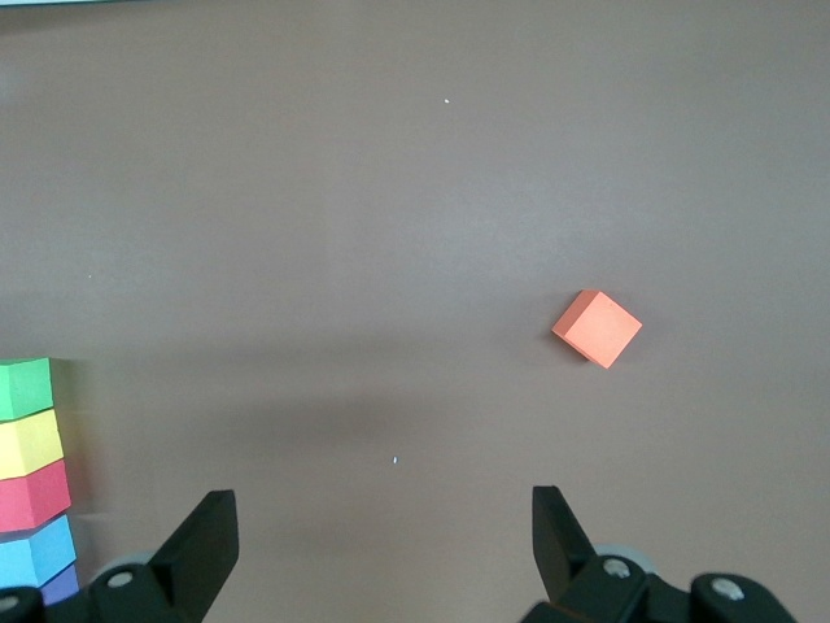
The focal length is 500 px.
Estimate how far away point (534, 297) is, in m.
0.590
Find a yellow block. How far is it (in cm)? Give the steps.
Location: (30, 440)
Edge pixels: (22, 419), (33, 471)
Apparent size = sqrt((33 - 22)**2 + (471 - 419)**2) = 53 px
Actual size ~ 6.2 cm
Distance from the camera = focal length * actual size / apparent size = 500 * 6.2 / 53 = 58.5 cm
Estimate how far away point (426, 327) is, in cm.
59.7
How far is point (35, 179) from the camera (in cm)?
59.7
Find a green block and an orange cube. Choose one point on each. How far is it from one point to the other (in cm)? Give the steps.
Green block: pixel (23, 377), depth ~ 57.4 cm
Orange cube: pixel (594, 325), depth ~ 53.1 cm
Offset in the image plane ~ 64.5 cm
Depth offset = 57.4 - 53.1 = 4.3 cm
Straight-line distance = sqrt(offset in the image plane**2 + depth offset**2) = sqrt(64.5**2 + 4.3**2) = 64.6 cm
